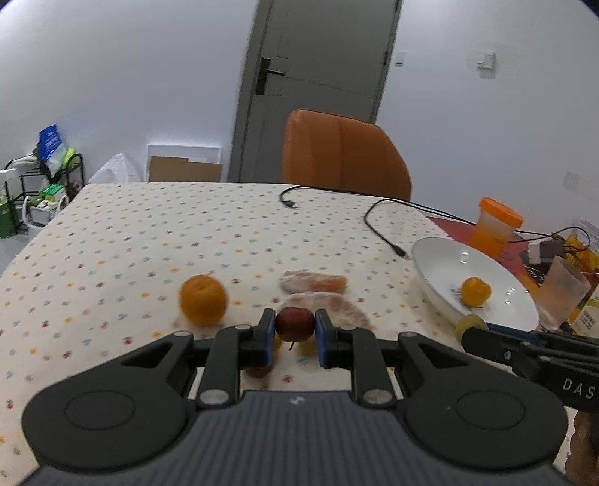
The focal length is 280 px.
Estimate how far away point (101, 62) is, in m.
1.048
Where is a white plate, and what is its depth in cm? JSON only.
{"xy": [444, 262], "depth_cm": 37.0}
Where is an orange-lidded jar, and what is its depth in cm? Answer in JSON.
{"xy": [498, 221], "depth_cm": 42.4}
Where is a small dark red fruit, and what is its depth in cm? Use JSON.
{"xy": [294, 323], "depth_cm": 13.5}
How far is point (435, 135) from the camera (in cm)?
116.9
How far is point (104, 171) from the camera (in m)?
1.242
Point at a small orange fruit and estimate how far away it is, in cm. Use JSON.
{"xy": [202, 296], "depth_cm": 20.4}
